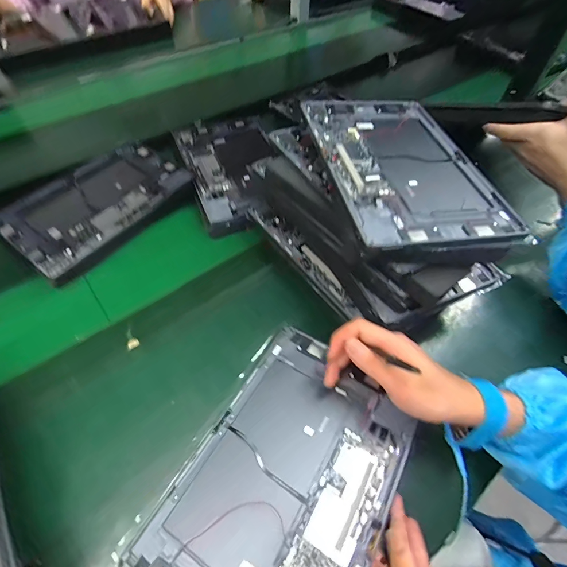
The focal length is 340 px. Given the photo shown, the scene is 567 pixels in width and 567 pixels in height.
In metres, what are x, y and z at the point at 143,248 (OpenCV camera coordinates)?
(-0.197, -0.049, 0.472)

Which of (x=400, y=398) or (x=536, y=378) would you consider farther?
(x=536, y=378)

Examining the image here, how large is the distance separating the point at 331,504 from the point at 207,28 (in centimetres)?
262.2

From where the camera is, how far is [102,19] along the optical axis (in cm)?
107.9

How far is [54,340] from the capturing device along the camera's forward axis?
15.49 inches

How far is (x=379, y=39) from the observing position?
1.077 meters

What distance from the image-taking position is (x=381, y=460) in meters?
0.305

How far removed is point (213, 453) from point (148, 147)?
0.498 meters

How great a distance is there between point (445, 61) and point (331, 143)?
825mm

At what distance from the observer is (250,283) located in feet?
1.509

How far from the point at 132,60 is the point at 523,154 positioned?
38.08 inches

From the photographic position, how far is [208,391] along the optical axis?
37.7cm

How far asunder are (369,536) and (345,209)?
0.914ft

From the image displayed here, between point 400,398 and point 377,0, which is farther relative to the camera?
point 377,0

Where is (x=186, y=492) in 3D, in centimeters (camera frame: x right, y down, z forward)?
(-8.4, 18.2, 29.1)

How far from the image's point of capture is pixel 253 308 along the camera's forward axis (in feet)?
1.448

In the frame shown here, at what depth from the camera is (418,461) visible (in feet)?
1.167

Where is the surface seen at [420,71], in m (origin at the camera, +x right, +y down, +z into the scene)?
(0.448, -0.694, 1.097)

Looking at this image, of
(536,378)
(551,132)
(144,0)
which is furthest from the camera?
(144,0)

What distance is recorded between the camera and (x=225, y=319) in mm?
430

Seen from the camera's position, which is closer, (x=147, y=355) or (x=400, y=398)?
(x=400, y=398)

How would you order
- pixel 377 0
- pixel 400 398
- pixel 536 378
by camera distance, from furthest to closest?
pixel 377 0 → pixel 536 378 → pixel 400 398

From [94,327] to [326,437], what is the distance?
303 mm
